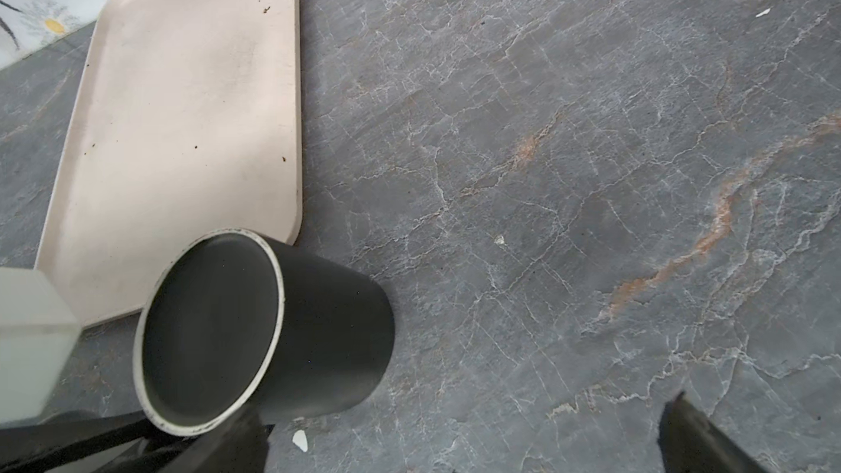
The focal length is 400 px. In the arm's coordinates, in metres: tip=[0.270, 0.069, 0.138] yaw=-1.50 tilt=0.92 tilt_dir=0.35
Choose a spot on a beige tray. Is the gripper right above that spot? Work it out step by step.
Beige tray: at (179, 163)
Going straight down, the gripper lands at: (542, 404)
Error right in the picture ≈ -0.300 m
Error up in the picture ≈ 0.177 m
Picture right, in the arm's axes = (cos(yaw), sin(yaw)) = (cos(-1.50), sin(-1.50)) = (0.071, -0.997)
Picture up, in the arm's axes = (-sin(yaw), cos(yaw)) = (0.997, 0.071)
Move = error right · picture right + error up · picture up = -0.300 · (0.071, -0.997) + 0.177 · (0.997, 0.071) = (0.155, 0.312) m
Goal = tip + move = (0.270, 0.069) + (0.155, 0.312) = (0.425, 0.381) m
Length of the move = √(0.155² + 0.312²) = 0.348 m
Lined up (within 0.02 m)? 0.348 ≥ 0.02, so no
